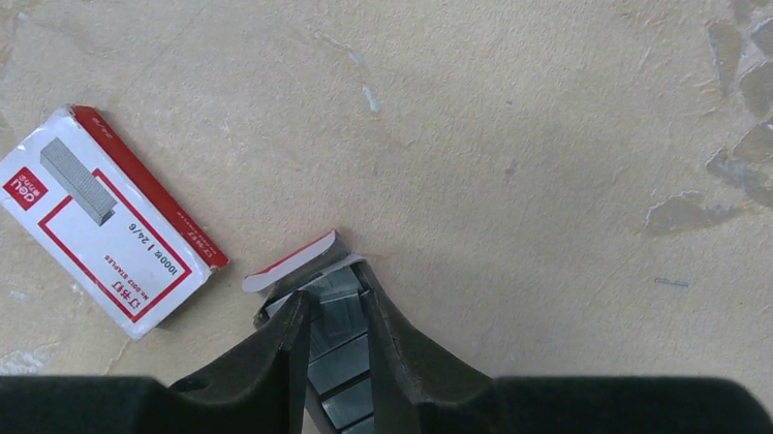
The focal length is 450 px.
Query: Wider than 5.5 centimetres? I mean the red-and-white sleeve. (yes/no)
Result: No
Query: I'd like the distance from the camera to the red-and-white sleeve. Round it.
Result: 14 centimetres
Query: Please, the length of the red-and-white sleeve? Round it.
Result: 7 centimetres
